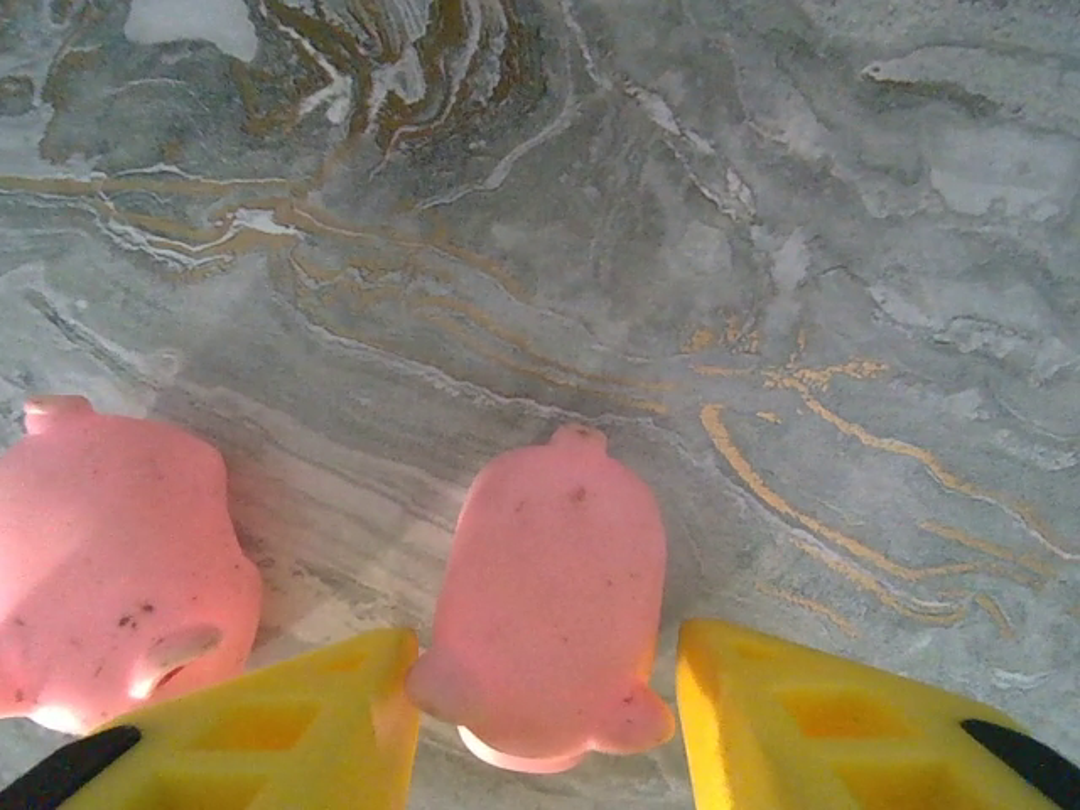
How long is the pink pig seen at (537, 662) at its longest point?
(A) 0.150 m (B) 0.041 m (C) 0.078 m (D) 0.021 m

B

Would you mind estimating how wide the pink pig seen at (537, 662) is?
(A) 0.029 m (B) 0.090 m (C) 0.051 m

A

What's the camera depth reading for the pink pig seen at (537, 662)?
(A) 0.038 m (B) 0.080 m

B

